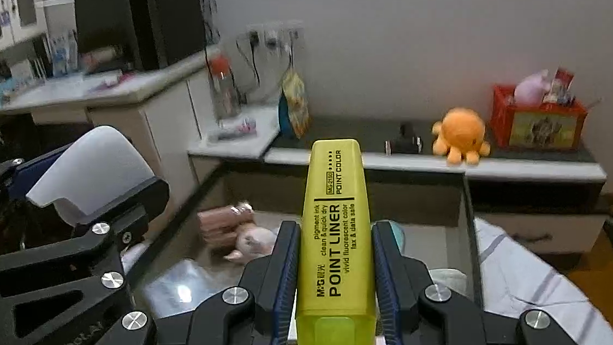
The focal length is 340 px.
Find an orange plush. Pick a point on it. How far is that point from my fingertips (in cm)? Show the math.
Where the fingertips would meet: pixel (335, 241), depth ≈ 12.9 cm
Orange plush: pixel (459, 134), depth ≈ 96.2 cm
Ahead = object depth − fingertip depth = 96.2 − 12.9 = 83.3 cm
Right of the fingertips ≈ 38.1 cm
Down from the fingertips ≈ -7.8 cm
Straight-line distance = √(ahead² + right² + down²) = √(83.3² + 38.1² + (-7.8)²) = 91.9 cm
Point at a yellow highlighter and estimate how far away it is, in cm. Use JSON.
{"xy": [335, 319], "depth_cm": 8.6}
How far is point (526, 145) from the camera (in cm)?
99.8
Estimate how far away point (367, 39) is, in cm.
117.2
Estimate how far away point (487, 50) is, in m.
1.084
